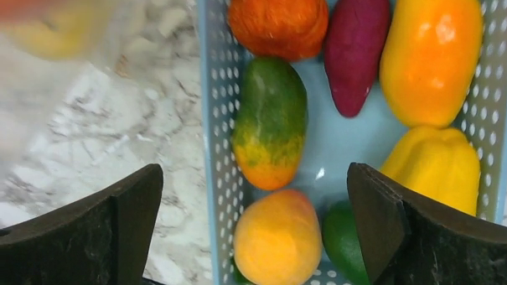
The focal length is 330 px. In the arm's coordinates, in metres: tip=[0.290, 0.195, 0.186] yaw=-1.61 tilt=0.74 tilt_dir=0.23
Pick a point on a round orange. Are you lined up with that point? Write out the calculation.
Round orange: at (276, 239)
Where the gripper would land if lowered straight down: (294, 126)
Gap right in the image ≈ -0.010 m
Gap up in the image ≈ -0.090 m
Image right, in the arm's axes = (cos(yaw), sin(yaw)) = (cos(-1.61), sin(-1.61)) = (-0.039, -0.999)
Image up, in the arm's axes = (-sin(yaw), cos(yaw)) = (0.999, -0.039)
Move = gap right * image right + gap up * image up = -0.010 * (-0.039, -0.999) + (-0.090) * (0.999, -0.039) = (-0.090, 0.013) m
New position = tip + move = (0.290, 0.195) + (-0.090, 0.013) = (0.200, 0.208) m
Length of the move = sqrt((-0.090)^2 + 0.013^2) = 0.091 m
Lined up (within 0.02 m)? 0.091 >= 0.02, so no
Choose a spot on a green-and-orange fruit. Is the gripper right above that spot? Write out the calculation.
Green-and-orange fruit: at (268, 119)
Where the gripper would land if lowered straight down: (294, 126)
Gap right in the image ≈ -0.019 m
Gap up in the image ≈ 0.006 m
Image right, in the arm's axes = (cos(yaw), sin(yaw)) = (cos(-1.61), sin(-1.61)) = (-0.039, -0.999)
Image up, in the arm's axes = (-sin(yaw), cos(yaw)) = (0.999, -0.039)
Move = gap right * image right + gap up * image up = -0.019 * (-0.039, -0.999) + 0.006 * (0.999, -0.039) = (0.007, 0.019) m
New position = tip + move = (0.290, 0.195) + (0.007, 0.019) = (0.297, 0.214) m
Length of the move = sqrt(0.007^2 + 0.019^2) = 0.02025 m
Lined up (within 0.02 m)? 0.02025 >= 0.02, so no
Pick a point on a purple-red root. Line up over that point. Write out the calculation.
Purple-red root: at (356, 44)
Where the gripper would land if lowered straight down: (294, 126)
Gap right in the image ≈ 0.046 m
Gap up in the image ≈ 0.065 m
Image right, in the arm's axes = (cos(yaw), sin(yaw)) = (cos(-1.61), sin(-1.61)) = (-0.039, -0.999)
Image up, in the arm's axes = (-sin(yaw), cos(yaw)) = (0.999, -0.039)
Move = gap right * image right + gap up * image up = 0.046 * (-0.039, -0.999) + 0.065 * (0.999, -0.039) = (0.063, -0.048) m
New position = tip + move = (0.290, 0.195) + (0.063, -0.048) = (0.353, 0.147) m
Length of the move = sqrt(0.063^2 + (-0.048)^2) = 0.079 m
Lined up before moving (within 0.02 m)? 0.079 >= 0.02, so no
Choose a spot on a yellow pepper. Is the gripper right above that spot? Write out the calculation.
Yellow pepper: at (436, 165)
Where the gripper would land if lowered straight down: (294, 126)
Gap right in the image ≈ 0.103 m
Gap up in the image ≈ -0.020 m
Image right, in the arm's axes = (cos(yaw), sin(yaw)) = (cos(-1.61), sin(-1.61)) = (-0.039, -0.999)
Image up, in the arm's axes = (-sin(yaw), cos(yaw)) = (0.999, -0.039)
Move = gap right * image right + gap up * image up = 0.103 * (-0.039, -0.999) + (-0.020) * (0.999, -0.039) = (-0.024, -0.102) m
New position = tip + move = (0.290, 0.195) + (-0.024, -0.102) = (0.266, 0.093) m
Length of the move = sqrt((-0.024)^2 + (-0.102)^2) = 0.105 m
Lined up (within 0.02 m)? 0.105 >= 0.02, so no
